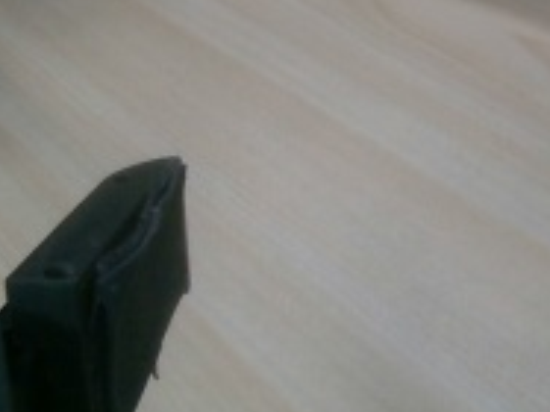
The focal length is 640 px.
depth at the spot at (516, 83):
21 cm.
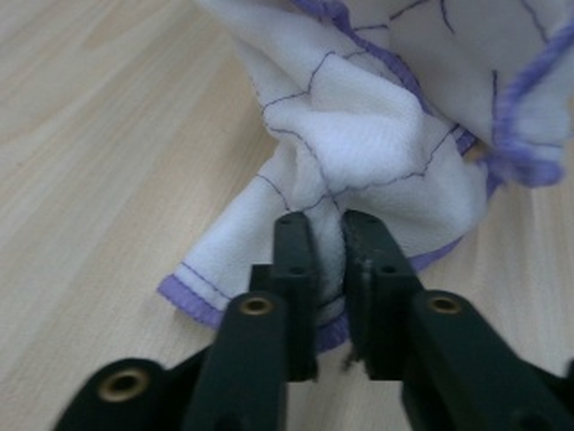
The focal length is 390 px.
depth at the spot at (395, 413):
11 cm.
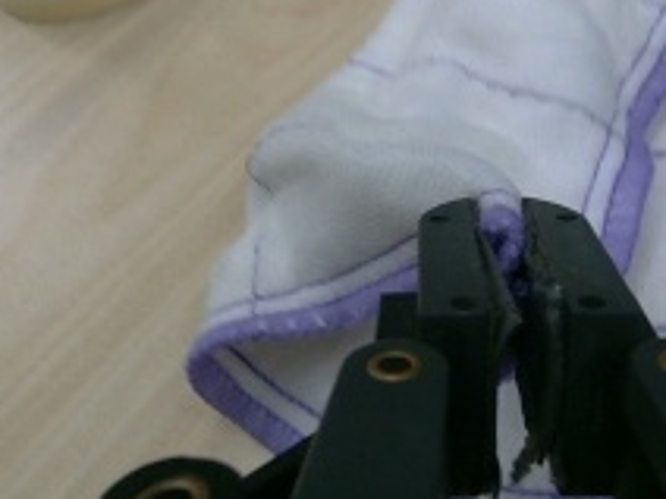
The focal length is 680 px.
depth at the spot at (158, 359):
15 cm.
